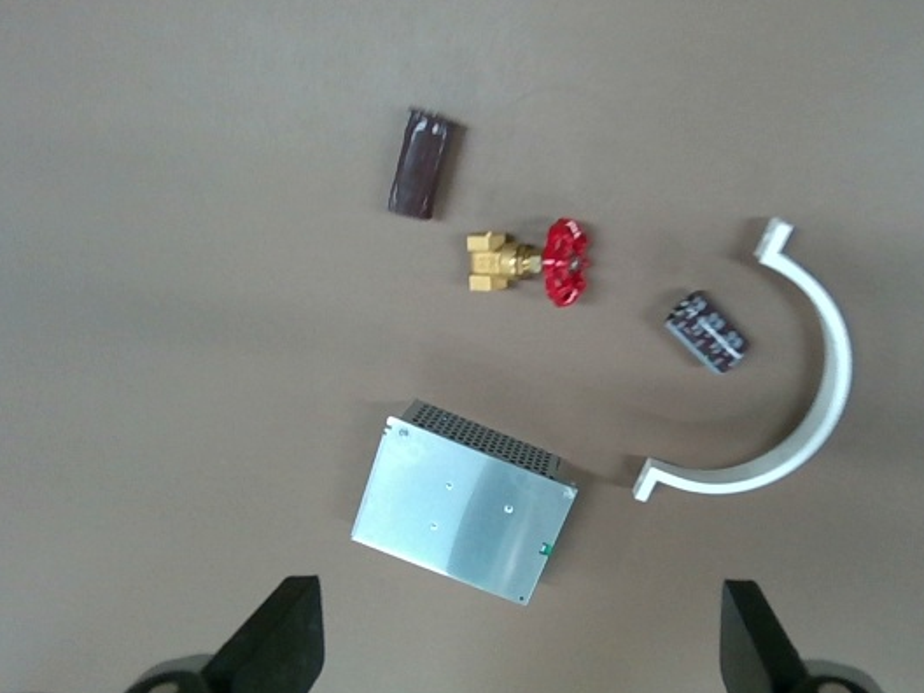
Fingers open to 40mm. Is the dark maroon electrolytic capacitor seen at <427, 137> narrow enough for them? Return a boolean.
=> True
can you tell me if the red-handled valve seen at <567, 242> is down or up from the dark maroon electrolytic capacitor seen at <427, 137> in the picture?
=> Down.
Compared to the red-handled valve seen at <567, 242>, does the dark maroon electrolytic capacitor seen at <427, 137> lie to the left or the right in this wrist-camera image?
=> Left.
